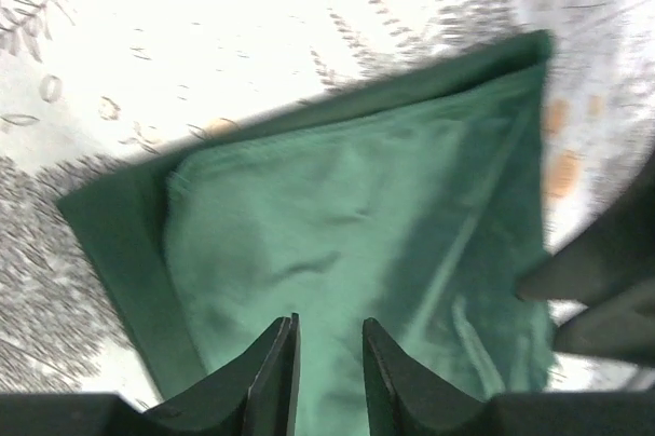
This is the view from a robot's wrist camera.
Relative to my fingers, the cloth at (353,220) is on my right.
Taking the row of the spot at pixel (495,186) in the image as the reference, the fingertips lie below it.
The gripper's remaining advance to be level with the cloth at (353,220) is 6.7 cm.
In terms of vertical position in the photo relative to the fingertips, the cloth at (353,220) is further up.
